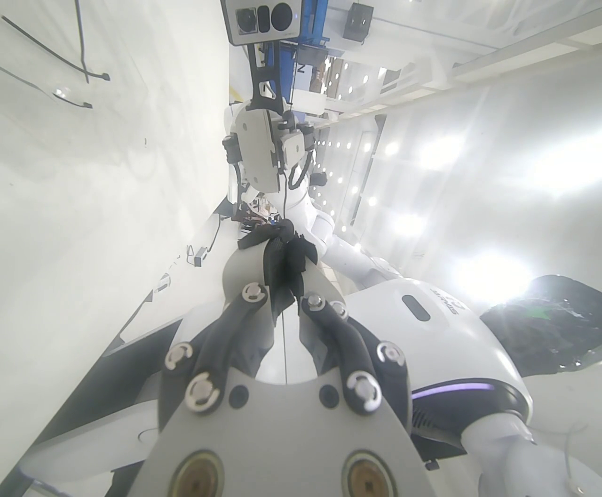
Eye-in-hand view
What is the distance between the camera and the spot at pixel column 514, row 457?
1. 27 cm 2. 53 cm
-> 1
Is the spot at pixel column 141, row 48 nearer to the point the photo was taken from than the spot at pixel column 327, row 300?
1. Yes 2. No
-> 2
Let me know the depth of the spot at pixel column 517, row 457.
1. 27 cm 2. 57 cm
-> 1
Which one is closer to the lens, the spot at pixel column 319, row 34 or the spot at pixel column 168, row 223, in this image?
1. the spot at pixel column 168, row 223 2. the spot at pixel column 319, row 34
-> 1
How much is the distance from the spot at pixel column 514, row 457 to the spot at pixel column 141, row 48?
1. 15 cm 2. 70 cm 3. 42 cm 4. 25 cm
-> 2
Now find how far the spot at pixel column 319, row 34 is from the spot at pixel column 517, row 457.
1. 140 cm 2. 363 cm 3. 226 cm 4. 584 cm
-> 4
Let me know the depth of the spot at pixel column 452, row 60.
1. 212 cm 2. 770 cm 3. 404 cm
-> 3
